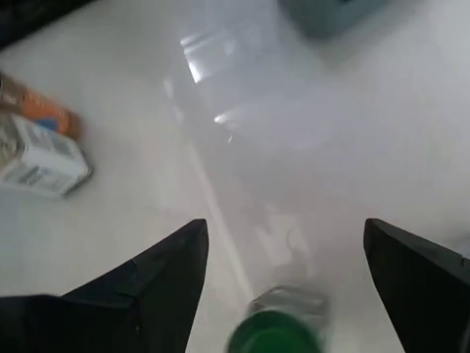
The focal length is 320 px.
Question: Would tapping the white-lidded spice jar from the right move it closer to the middle of the image?
Answer: No.

Question: Seen from the wrist camera, if the arm fetches the white-lidded spice jar and brings it back to the gripper's starting point, is the trip out a move to the left?
Answer: Yes.

